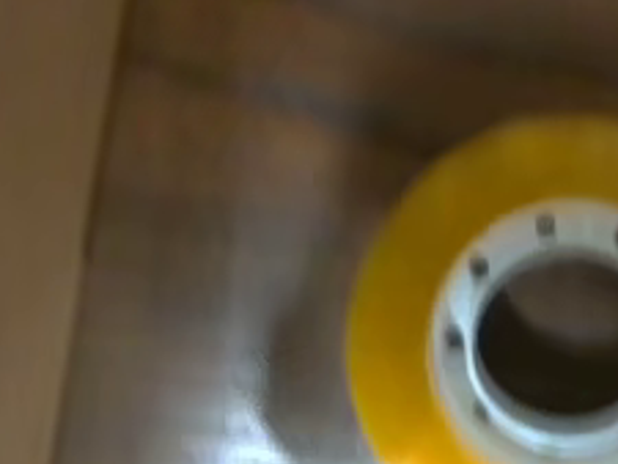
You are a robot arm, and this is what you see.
Please report the distance between the lens and the spot at pixel (x=372, y=270). Use a full sentence.
From where the picture was taken, the spot at pixel (x=372, y=270) is about 11.3cm away.
Quick one: depth of the spot at pixel (x=135, y=50)? Use a full sentence.
From the lens, the spot at pixel (x=135, y=50) is about 13.6cm away.
How far is the spot at pixel (x=223, y=70) from where the picture was taken? Use a full sentence.
The picture puts the spot at pixel (x=223, y=70) at a depth of 13.2cm.
Find the depth of the spot at pixel (x=157, y=333). Use a full sentence.
Along the camera's viewing axis, the spot at pixel (x=157, y=333) is 13.7cm out.
